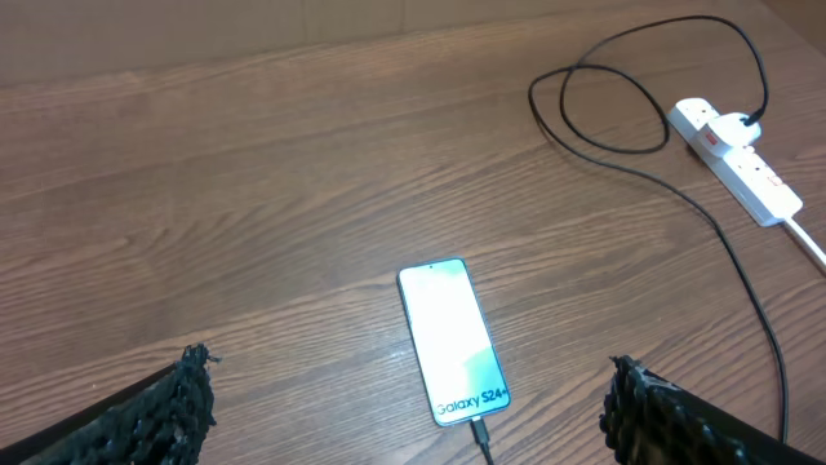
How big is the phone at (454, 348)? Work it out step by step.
True size: about 15.7 cm
Opposite edges: (430, 262), (474, 416)
Size in pixels = sqrt((474 - 430)^2 + (416 - 262)^2) = 160 px
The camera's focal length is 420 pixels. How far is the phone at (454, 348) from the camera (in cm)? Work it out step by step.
Distance = focal length * true size / size in pixels = 420 * 15.7 / 160 = 41.2 cm
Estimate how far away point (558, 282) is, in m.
0.469
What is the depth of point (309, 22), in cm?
58.4
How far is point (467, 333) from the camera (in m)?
0.420
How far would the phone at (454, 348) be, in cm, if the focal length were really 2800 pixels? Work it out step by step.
Distance = focal length * true size / size in pixels = 2800 * 15.7 / 160 = 274.8 cm
